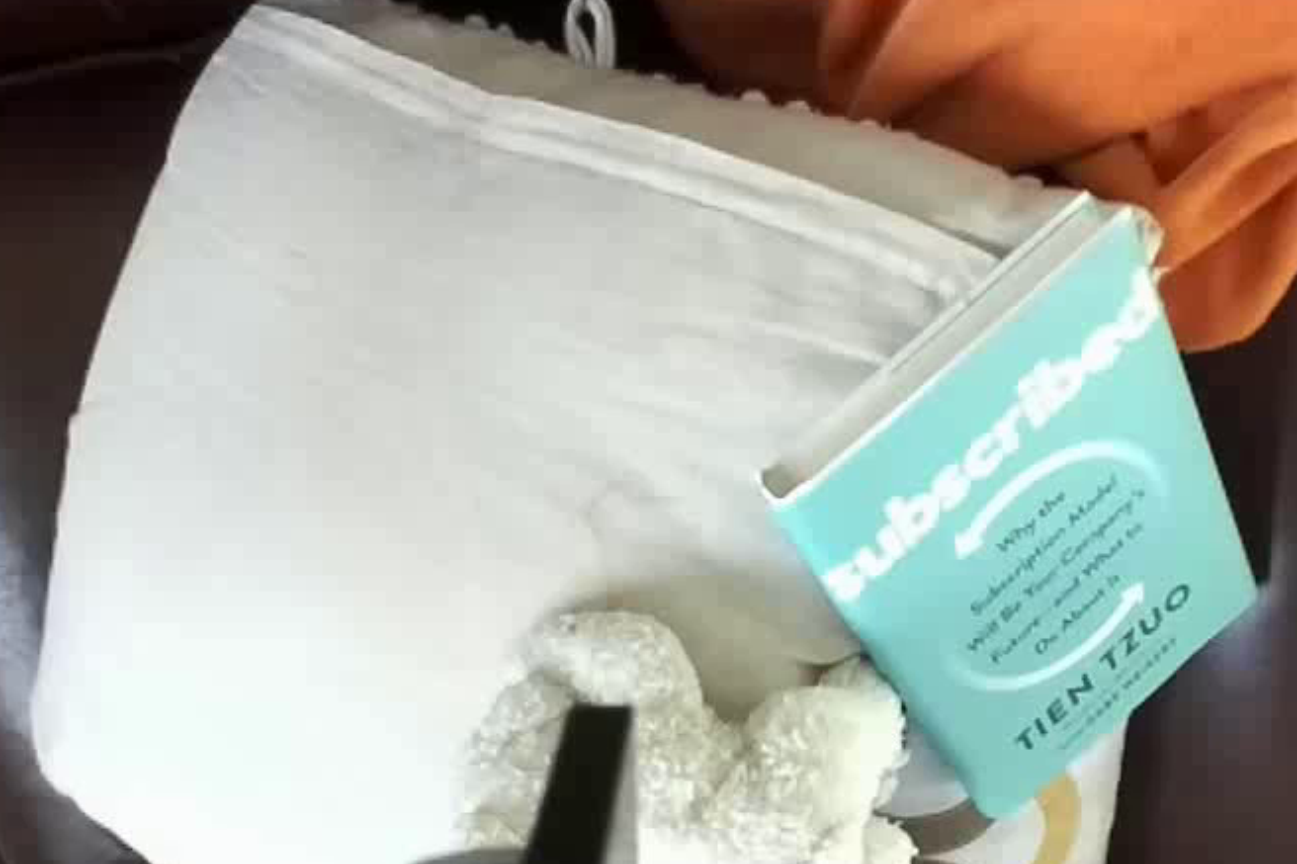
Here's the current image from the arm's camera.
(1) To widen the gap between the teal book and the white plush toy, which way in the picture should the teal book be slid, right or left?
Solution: right
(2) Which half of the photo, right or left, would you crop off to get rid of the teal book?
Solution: right
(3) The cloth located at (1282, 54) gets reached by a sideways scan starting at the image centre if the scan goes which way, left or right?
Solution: right
